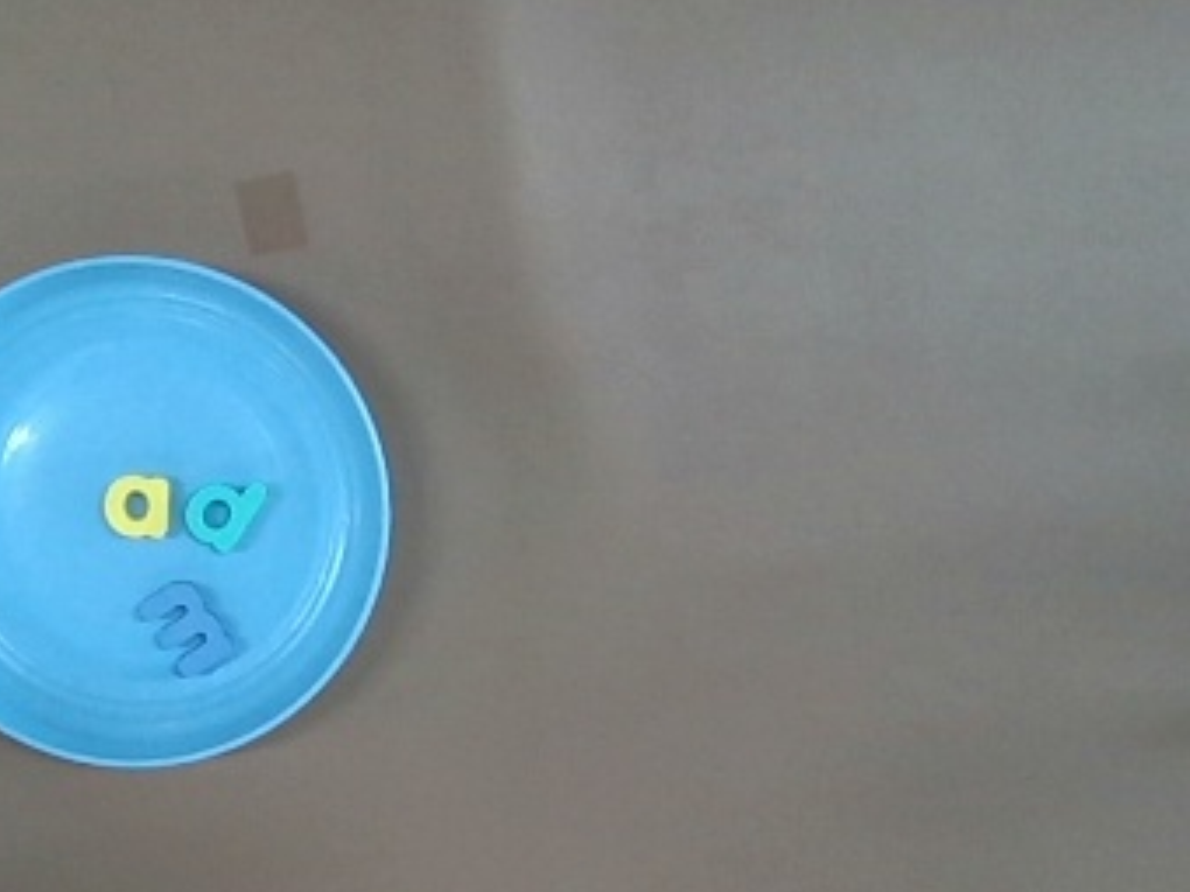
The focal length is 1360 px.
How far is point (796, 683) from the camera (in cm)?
56.5
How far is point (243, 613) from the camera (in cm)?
54.6
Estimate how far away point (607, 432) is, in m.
0.553
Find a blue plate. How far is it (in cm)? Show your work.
Pixel: (124, 620)
Edges: (133, 257), (133, 764)
Size in the image = 764 - 257 = 507 px
True size: about 19.8 cm
Depth = focal length * true size / size in the image = 1360 * 19.8 / 507 = 53.1 cm
